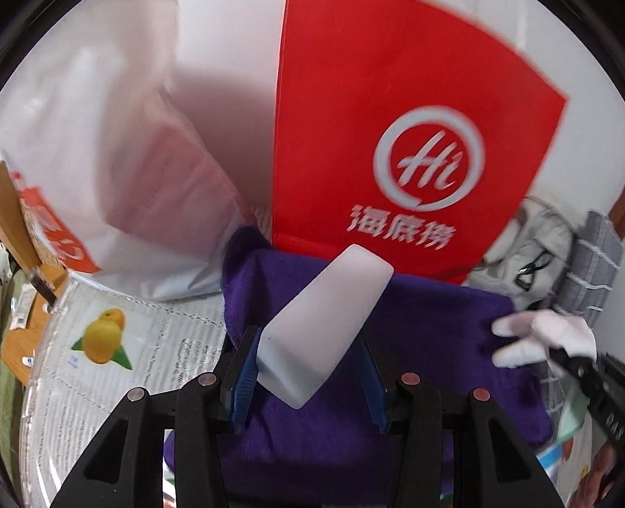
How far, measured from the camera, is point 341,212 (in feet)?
0.654

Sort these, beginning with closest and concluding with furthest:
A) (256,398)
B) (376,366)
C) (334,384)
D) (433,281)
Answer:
(376,366), (256,398), (334,384), (433,281)

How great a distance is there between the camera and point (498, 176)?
151 millimetres

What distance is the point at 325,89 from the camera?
12.9 cm

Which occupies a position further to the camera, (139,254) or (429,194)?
(429,194)

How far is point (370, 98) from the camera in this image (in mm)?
130

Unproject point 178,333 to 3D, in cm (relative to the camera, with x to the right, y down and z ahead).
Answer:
(-12.6, 7.3, 19.8)

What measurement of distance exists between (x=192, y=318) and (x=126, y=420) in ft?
0.580

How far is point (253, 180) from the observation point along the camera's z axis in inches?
11.45

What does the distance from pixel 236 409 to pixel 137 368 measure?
0.178m

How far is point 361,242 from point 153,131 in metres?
0.187

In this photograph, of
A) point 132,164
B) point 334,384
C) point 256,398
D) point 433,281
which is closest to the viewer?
point 132,164

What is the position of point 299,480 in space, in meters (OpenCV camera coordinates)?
(-0.009, 0.168, 0.127)

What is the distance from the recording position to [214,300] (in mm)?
229

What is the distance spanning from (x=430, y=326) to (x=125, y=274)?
0.296 meters

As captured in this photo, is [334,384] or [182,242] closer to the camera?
[182,242]

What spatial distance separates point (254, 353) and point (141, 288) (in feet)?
0.507

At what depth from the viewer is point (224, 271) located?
0.715 ft

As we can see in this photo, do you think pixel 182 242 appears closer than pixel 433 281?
Yes

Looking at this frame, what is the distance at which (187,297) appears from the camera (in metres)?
0.214

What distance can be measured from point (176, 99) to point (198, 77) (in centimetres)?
4.0

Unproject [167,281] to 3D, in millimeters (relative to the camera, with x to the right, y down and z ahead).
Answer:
(-126, 22, 188)

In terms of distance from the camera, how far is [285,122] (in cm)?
15.0
